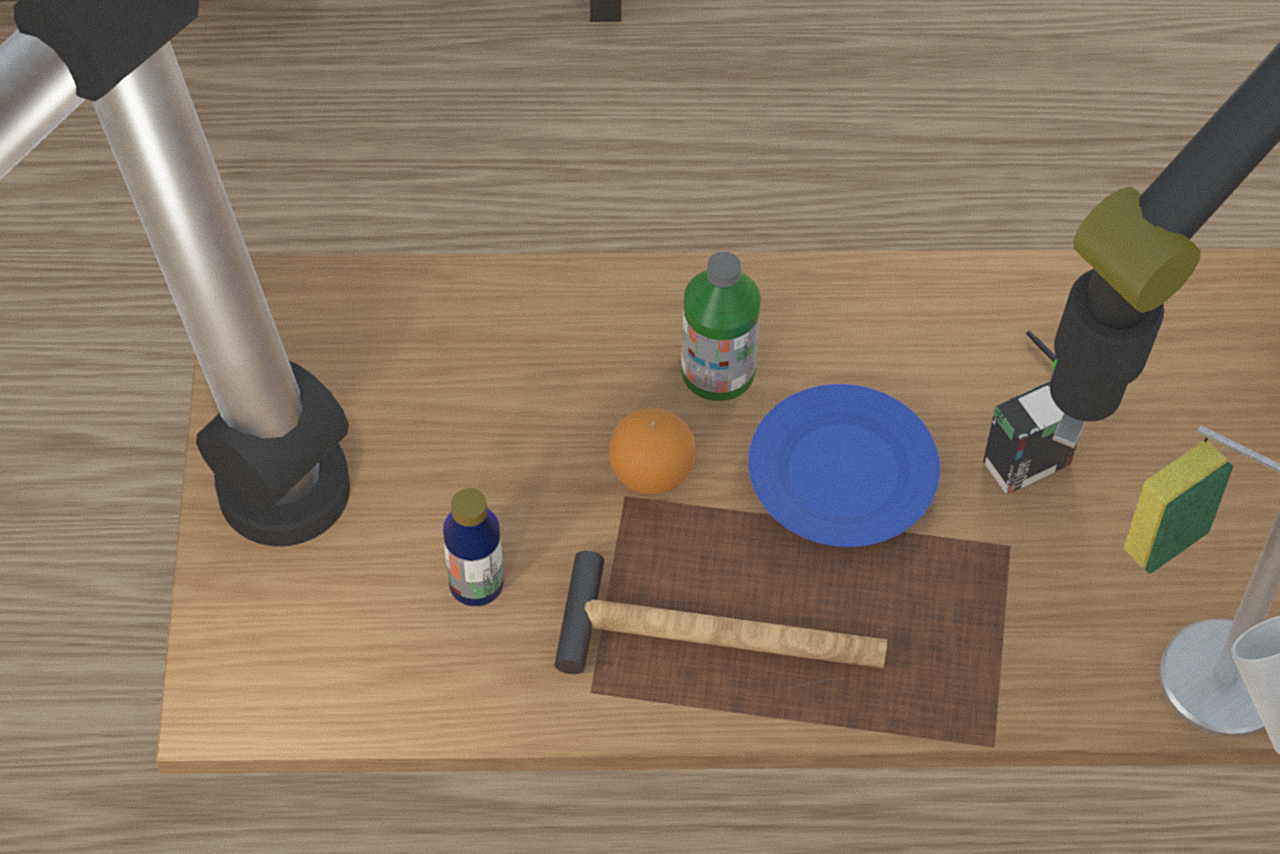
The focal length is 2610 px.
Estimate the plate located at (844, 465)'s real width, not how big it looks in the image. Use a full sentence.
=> The width across the plate located at (844, 465) works out to 0.17 meters.
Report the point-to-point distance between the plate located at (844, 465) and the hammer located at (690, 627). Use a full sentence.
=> The real-world distance between the plate located at (844, 465) and the hammer located at (690, 627) is approximately 0.23 meters.
